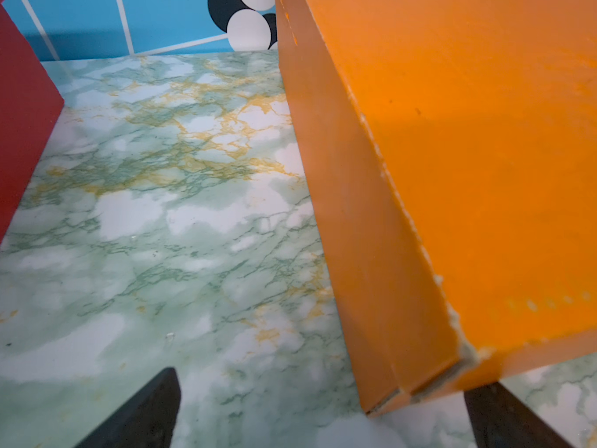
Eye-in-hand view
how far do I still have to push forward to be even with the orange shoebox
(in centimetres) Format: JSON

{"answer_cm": 4.2}

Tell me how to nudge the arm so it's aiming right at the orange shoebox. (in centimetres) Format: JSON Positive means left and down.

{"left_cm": -6.2, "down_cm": -7.8}

